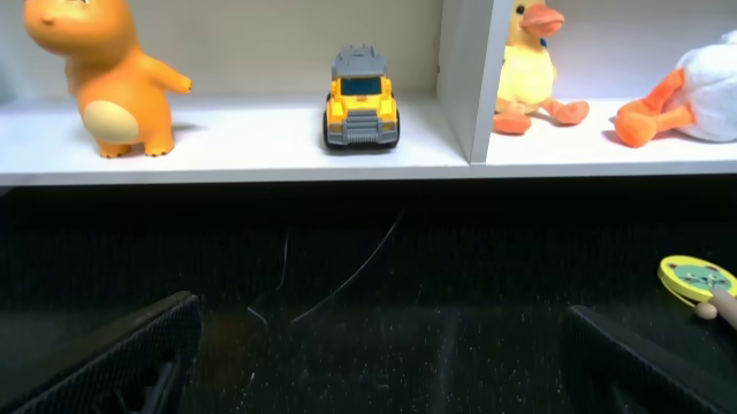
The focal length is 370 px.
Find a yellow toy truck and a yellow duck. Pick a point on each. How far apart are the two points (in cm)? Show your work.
Yellow toy truck: pixel (362, 113), depth ≈ 28.6 cm
Yellow duck: pixel (527, 69), depth ≈ 33.7 cm
Difference in the image plane ≈ 16.0 cm
Depth difference = 33.7 − 28.6 = 5.1 cm
Total distance = √(difference in the image plane² + depth difference²) = √(16.0² + 5.1²) = 16.8 cm
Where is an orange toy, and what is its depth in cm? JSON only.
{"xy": [121, 81], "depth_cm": 28.3}
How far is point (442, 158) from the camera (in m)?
0.302
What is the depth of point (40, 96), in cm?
46.7
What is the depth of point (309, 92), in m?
0.451
